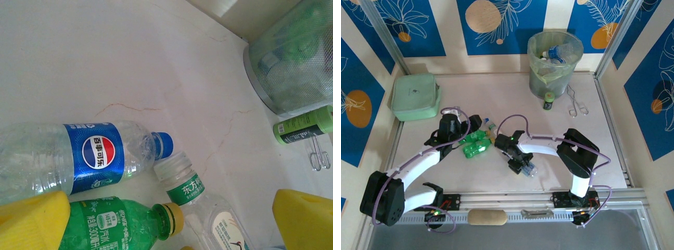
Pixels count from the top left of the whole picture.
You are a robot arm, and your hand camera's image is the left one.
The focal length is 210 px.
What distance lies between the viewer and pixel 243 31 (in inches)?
21.59

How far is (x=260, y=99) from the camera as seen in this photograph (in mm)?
464

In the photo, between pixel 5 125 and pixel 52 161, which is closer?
pixel 52 161

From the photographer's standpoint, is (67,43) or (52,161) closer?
(52,161)

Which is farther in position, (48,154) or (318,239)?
(48,154)

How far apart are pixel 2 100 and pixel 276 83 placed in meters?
0.454

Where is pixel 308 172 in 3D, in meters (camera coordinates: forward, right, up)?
(0.469, 0.328, -0.111)

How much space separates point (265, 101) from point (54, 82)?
421 mm

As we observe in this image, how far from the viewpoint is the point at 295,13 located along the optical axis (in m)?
0.395

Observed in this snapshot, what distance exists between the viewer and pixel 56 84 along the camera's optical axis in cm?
21.5

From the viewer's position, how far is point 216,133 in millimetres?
334

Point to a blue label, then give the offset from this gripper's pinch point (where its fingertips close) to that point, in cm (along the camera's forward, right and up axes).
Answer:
[78,161], offset (5.4, -6.6, 0.8)

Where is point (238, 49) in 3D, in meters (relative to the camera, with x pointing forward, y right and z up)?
(0.489, 0.172, 0.180)

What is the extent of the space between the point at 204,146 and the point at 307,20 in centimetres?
30.4

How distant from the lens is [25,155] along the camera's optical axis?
0.433 feet

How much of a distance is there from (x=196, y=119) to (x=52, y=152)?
0.721ft

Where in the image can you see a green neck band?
[186, 190]

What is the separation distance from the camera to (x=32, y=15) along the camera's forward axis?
22.7 cm

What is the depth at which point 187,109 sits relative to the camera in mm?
314
